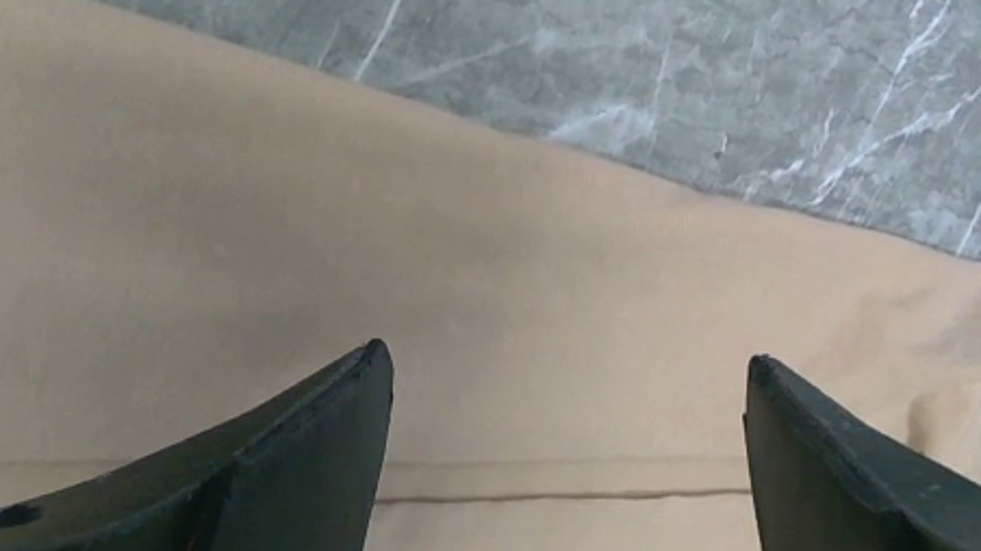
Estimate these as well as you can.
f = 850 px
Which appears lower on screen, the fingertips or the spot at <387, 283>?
the fingertips
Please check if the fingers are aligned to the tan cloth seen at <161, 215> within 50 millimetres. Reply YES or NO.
NO
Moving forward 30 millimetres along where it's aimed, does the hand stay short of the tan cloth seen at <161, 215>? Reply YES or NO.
YES
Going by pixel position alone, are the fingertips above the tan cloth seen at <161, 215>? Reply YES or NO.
NO
